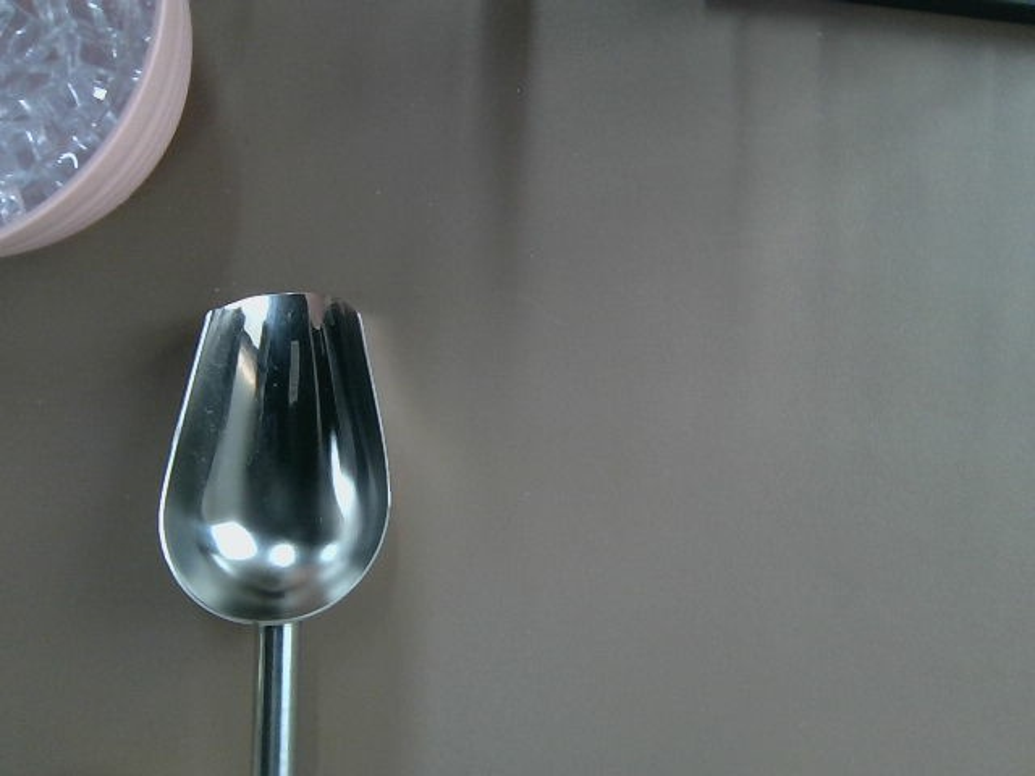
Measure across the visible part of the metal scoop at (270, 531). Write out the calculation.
Real size ≈ 9.5 cm
Endpoints: (160, 508), (375, 554)
Size in the image = √((375 − 160)² + (554 − 508)²) = 220 px
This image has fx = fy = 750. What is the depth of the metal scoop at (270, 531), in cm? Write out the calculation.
Distance = focal length × real size ÷ size in the image = 750 × 9.5 ÷ 220 = 32.4 cm
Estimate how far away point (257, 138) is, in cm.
35.9
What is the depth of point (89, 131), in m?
0.296
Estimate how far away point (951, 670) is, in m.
0.366
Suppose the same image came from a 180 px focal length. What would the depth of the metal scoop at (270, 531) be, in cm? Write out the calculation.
Distance = focal length × real size ÷ size in the image = 180 × 9.5 ÷ 220 = 7.8 cm
